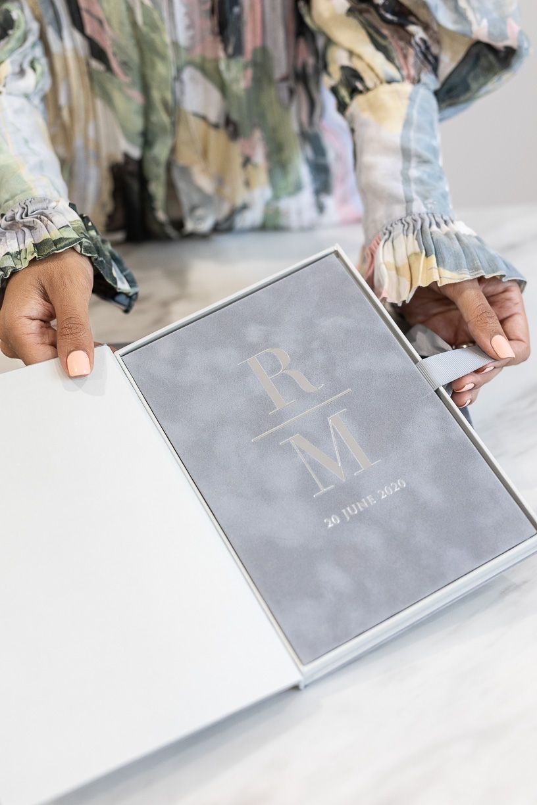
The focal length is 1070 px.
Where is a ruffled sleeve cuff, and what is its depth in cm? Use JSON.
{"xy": [428, 257], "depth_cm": 81.3}
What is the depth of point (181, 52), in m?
0.923
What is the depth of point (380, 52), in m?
0.887
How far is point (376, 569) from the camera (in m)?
0.710
